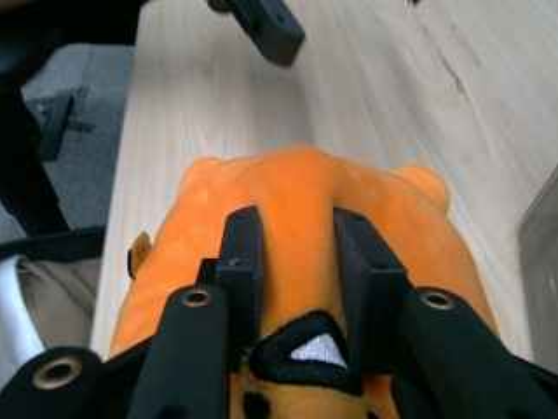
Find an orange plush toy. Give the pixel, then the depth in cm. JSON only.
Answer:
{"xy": [306, 180], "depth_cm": 9.9}

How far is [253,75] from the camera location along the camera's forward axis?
0.319 meters

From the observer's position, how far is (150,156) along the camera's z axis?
10.70 inches

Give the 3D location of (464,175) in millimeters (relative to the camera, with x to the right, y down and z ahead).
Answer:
(120, -22, 254)

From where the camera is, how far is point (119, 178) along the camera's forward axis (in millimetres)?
261

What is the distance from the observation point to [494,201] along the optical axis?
0.794ft

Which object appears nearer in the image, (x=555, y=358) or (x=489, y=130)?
(x=555, y=358)

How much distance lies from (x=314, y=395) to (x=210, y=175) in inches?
3.33

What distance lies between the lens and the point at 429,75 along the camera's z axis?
1.016 ft

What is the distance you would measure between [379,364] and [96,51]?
1721 mm

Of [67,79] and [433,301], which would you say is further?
[67,79]

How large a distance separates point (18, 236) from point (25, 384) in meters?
1.117

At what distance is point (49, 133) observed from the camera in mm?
1196

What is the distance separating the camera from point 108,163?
1.142 m

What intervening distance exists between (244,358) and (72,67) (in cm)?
167.8

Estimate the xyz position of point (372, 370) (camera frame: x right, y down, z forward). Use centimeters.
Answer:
(1.8, 3.1, 7.4)

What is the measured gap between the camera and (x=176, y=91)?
12.24 inches

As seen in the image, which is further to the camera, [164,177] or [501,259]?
[164,177]
